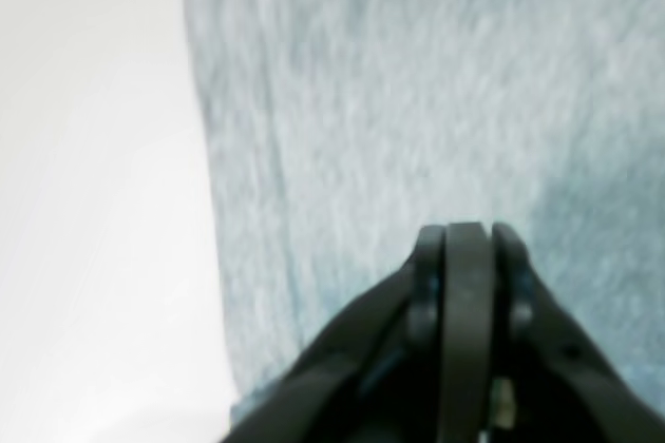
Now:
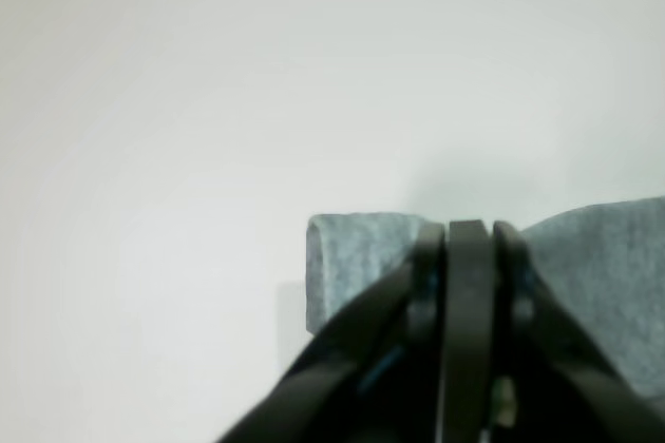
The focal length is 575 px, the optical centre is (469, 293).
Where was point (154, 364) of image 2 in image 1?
[38, 21]
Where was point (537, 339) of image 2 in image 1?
on the gripper
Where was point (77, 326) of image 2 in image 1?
out of view
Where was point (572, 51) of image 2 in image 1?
out of view
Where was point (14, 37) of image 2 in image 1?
out of view
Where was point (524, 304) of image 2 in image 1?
on the gripper
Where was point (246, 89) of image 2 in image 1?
out of view
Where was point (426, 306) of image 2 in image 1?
on the gripper
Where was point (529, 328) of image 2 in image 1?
on the gripper
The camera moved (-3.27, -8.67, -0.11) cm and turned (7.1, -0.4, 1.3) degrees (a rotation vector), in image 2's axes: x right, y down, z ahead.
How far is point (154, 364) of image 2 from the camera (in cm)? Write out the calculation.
In image 1: (38, 21)
Lens distortion: small
With the camera's turn undone = (38, 21) rotated by (-7.1, 0.4, -1.3) degrees = (59, 114)
Parallax in y = 114 - 364 = -250 px
Pixels from centre = 114 - 293 = -179 px
Depth = (focal length × move down - pixels from centre × move ahead) / parallax = (575 × (-8.67) - (-179) × (-0.11)) / (-250) = (-4985.25 - 19.69) / (-250) = -5004.94 / (-250) = 20.0 cm
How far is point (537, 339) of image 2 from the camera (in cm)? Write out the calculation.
In image 1: it moves with the camera, so can't triangulate
Depth ≈ 9.0 cm
